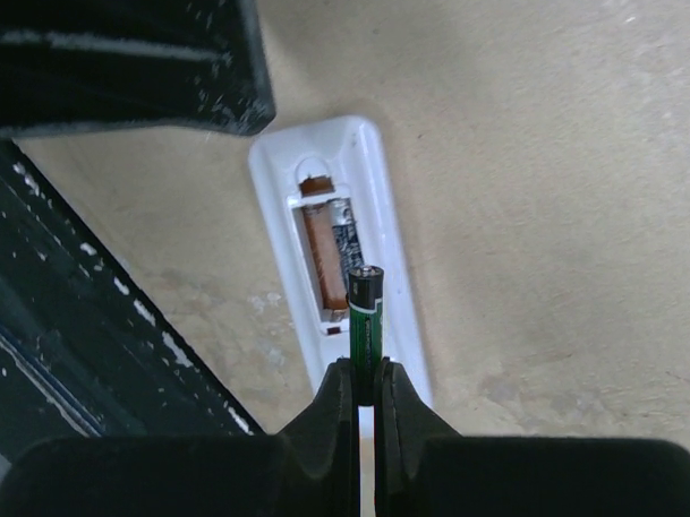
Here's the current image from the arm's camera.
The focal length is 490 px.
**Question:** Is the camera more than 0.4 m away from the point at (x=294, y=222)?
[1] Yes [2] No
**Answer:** 2

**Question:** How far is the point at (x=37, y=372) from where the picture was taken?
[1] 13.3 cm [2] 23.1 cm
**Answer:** 2

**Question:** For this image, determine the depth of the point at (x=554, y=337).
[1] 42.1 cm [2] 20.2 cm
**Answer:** 2

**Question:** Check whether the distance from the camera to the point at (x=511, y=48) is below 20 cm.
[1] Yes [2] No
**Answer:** 1

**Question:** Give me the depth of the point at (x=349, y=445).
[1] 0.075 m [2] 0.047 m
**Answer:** 1

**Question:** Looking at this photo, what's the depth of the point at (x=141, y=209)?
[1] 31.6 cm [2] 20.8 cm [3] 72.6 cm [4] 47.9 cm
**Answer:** 2

